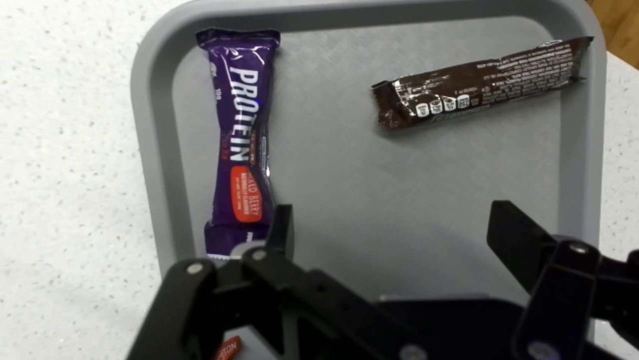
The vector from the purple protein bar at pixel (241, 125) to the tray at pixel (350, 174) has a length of 83 mm.
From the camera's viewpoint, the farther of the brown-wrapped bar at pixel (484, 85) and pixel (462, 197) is pixel (462, 197).
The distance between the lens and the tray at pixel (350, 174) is 256 mm.
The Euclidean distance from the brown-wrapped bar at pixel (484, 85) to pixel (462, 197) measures 82 mm.
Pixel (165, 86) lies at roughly 235 mm from the camera.
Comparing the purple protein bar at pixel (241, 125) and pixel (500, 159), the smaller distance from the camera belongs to the purple protein bar at pixel (241, 125).
